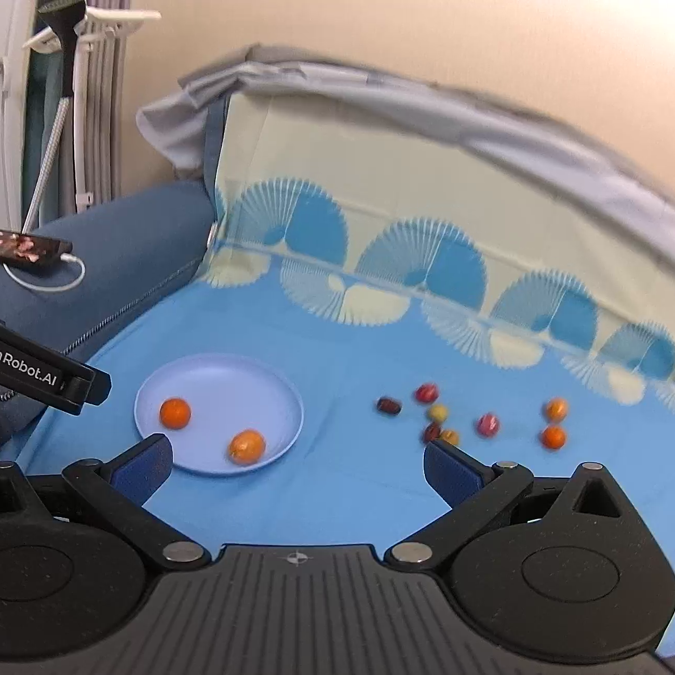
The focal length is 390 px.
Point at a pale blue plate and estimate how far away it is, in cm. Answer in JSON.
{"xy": [219, 374], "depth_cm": 51.1}
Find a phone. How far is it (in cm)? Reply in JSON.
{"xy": [19, 248], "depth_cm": 39.7}
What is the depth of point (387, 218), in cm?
73.7
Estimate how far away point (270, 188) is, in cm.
75.9
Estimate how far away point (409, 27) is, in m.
0.65
